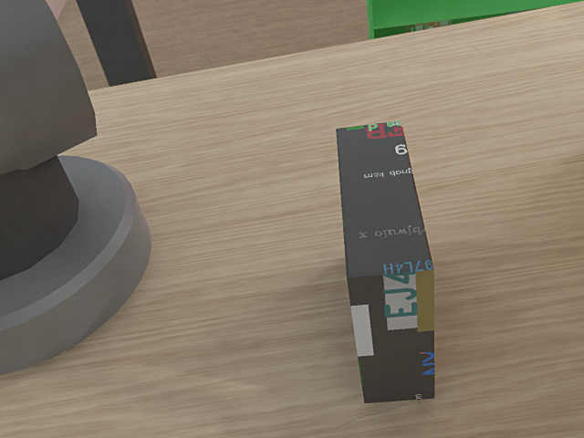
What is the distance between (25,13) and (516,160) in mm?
259

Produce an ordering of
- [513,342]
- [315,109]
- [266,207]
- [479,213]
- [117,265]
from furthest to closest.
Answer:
[315,109] > [266,207] > [479,213] > [117,265] > [513,342]

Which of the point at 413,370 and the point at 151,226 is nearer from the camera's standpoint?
the point at 413,370

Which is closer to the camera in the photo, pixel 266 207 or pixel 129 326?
pixel 129 326

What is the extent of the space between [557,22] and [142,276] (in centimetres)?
35.6

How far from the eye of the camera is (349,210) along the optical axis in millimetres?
225

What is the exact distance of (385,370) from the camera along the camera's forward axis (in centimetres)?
23.5

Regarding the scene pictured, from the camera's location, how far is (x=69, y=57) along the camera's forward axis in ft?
0.807

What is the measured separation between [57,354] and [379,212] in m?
0.169

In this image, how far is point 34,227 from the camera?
28.6cm

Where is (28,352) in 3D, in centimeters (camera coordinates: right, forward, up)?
(-11.9, 28.2, -6.1)

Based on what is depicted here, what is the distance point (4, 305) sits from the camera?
0.275 m

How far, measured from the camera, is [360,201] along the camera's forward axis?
0.228m

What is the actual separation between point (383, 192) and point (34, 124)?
0.469ft

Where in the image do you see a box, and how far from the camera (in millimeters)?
[387, 264], 202 millimeters

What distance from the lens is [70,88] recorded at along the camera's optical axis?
0.252 meters

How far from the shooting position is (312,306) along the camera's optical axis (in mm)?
293

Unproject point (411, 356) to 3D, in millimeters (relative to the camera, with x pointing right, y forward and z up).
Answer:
(44, 229, -51)
